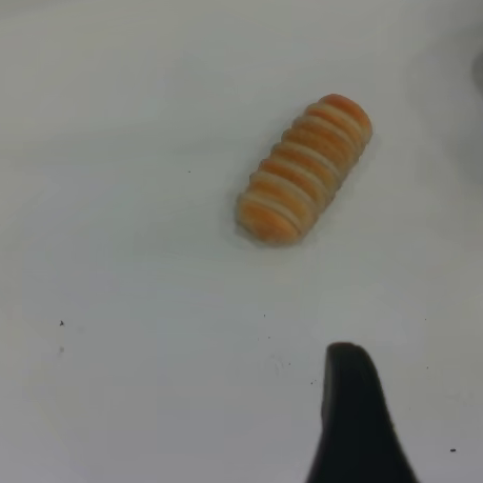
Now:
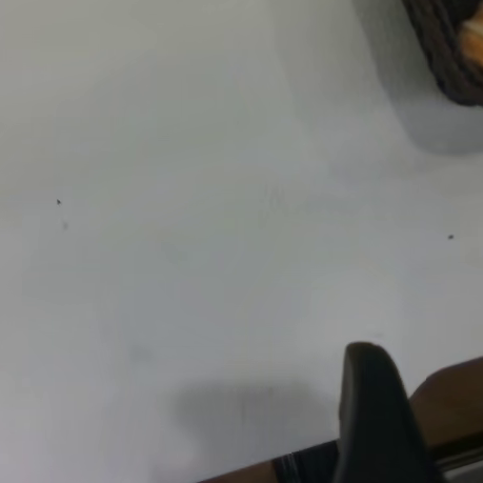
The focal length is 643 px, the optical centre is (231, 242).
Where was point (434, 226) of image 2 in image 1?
[435, 436]
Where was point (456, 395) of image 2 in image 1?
out of view
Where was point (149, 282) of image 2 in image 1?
[132, 428]
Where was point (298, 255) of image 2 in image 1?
[292, 434]
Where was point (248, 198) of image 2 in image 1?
[253, 362]
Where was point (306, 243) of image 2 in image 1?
[303, 423]
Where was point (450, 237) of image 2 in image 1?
[450, 451]
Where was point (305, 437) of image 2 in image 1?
out of view
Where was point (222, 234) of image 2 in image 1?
[219, 393]
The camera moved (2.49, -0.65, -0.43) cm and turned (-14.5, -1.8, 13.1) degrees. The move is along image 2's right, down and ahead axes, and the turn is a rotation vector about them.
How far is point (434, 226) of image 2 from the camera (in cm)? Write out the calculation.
Same point in image 1: (435, 436)
Lens distortion: small
Without the rotation = (435, 436) rotated by (14.5, 1.8, -13.1) degrees = (470, 219)
Shift in x = 470 − 434 = 36 px
Pixels from centre = 470 − 231 = 239 px
Depth = (focal length × move right − pixels from centre × move ahead) ÷ shift = (643 × 2.49 − 239 × (-0.43)) ÷ 36 = (1601.07 − (-102.77)) ÷ 36 = 1703.84 ÷ 36 = 47.3 cm
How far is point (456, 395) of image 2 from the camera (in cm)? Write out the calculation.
Same point in image 1: out of view, so can't triangulate
Estimated depth ≈ 130.7 cm
